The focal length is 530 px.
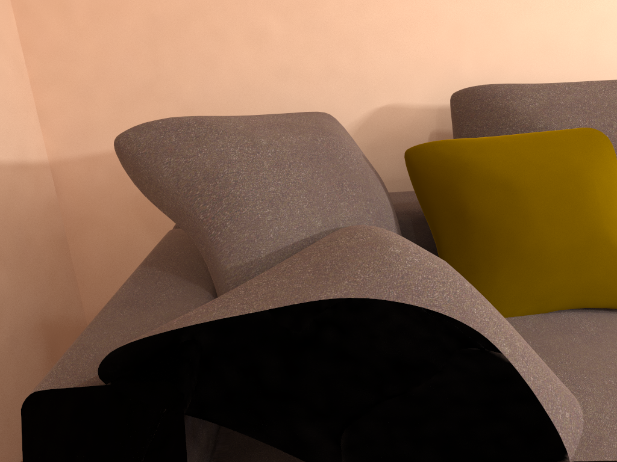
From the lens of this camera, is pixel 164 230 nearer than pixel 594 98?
No

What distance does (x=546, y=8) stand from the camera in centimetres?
181

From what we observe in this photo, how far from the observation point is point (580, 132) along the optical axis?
146 centimetres

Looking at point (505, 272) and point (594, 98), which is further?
point (594, 98)

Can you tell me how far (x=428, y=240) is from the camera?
1616mm

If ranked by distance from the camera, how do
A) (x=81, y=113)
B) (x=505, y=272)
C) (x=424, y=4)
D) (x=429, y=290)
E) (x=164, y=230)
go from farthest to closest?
(x=164, y=230)
(x=81, y=113)
(x=424, y=4)
(x=505, y=272)
(x=429, y=290)

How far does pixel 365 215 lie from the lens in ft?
4.33

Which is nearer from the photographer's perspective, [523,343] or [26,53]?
[523,343]

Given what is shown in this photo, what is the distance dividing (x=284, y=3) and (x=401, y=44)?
16.9 inches

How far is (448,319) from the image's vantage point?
123 cm

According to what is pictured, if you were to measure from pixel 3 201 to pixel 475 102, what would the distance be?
1.57 metres

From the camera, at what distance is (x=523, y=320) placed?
131cm

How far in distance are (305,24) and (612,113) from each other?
3.32ft

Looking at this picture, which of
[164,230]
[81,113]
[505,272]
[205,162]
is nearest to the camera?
[205,162]

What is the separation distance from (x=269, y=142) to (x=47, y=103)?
117 centimetres

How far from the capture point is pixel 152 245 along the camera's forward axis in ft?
7.09

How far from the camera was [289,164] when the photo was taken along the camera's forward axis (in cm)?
125

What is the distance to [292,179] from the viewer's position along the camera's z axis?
4.02 feet

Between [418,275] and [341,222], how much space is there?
14.3 inches

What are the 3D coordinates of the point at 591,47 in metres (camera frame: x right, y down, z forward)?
(0.98, -0.63, 1.84)

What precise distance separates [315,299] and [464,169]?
2.21 ft

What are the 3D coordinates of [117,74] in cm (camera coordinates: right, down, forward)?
(-69, -57, 194)

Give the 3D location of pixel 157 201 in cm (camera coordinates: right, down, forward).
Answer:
(-34, -7, 120)
